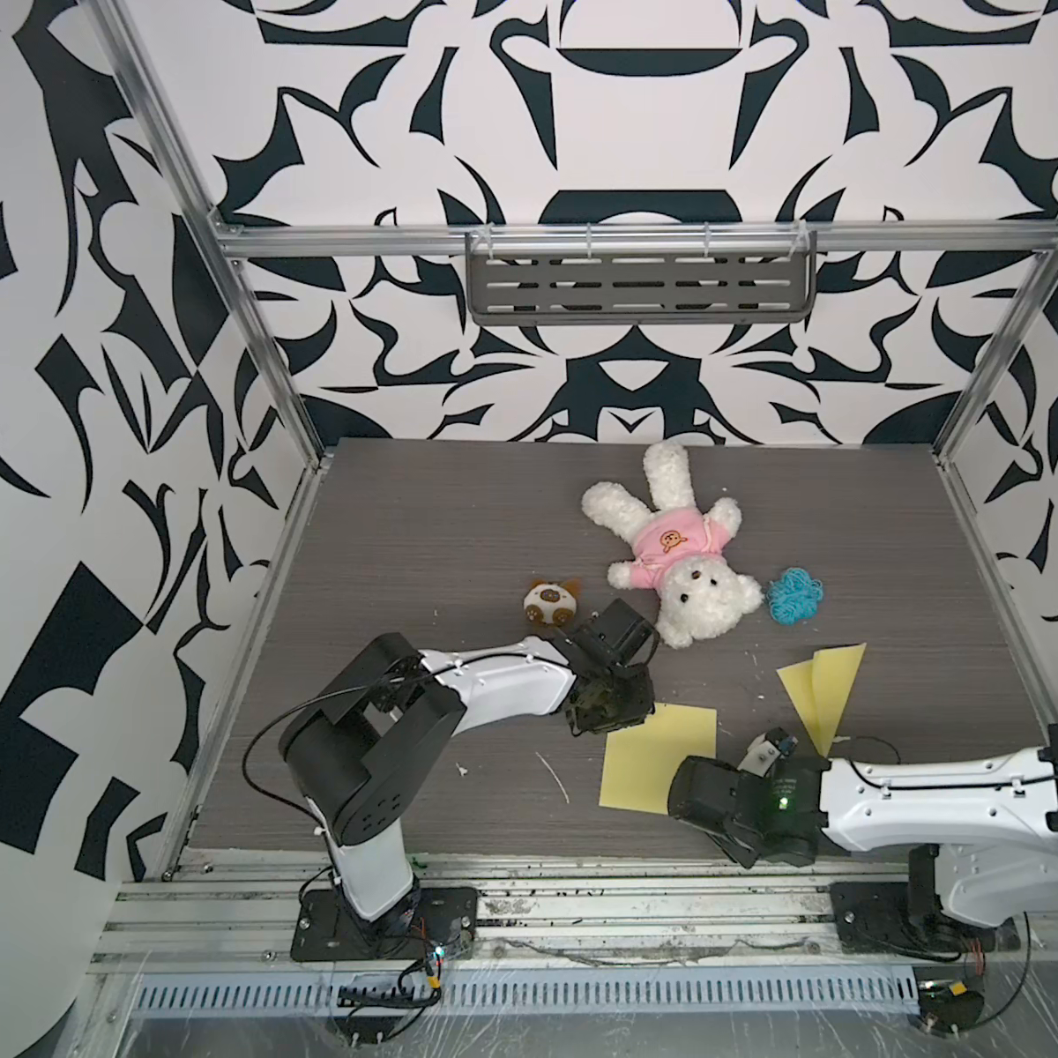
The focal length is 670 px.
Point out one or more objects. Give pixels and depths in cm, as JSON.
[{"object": "white slotted cable duct", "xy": [689, 988], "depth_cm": 71.7}, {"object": "teal yarn bundle", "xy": [794, 599], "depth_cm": 100.0}, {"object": "grey perforated metal shelf", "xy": [586, 275], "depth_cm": 95.5}]
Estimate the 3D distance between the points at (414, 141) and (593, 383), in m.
0.456
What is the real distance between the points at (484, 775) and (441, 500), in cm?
52.4
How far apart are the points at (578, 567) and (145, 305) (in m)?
0.669
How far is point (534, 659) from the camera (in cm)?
61.9
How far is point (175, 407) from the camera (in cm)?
88.2
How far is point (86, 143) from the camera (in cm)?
76.1
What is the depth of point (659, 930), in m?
0.753
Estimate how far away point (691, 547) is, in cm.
98.5
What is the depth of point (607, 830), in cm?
82.2
